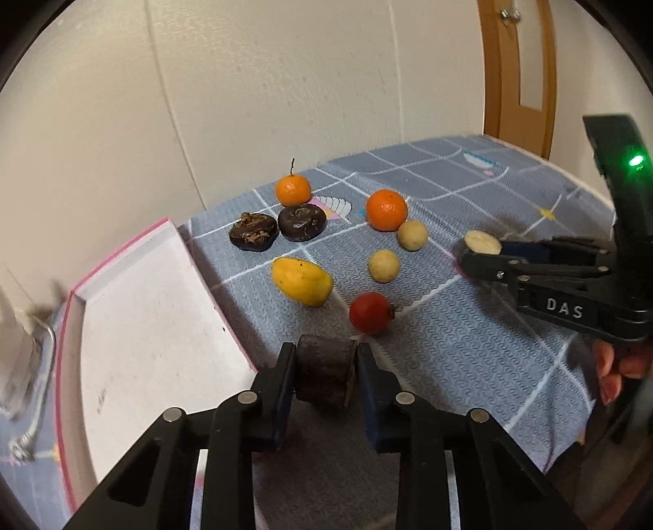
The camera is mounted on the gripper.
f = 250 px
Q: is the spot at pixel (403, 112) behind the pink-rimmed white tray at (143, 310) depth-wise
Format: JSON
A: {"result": true}
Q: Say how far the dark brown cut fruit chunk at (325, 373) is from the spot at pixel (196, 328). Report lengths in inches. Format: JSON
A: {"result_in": 4.7}
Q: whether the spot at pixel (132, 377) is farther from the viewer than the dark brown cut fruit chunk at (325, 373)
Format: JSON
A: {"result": true}
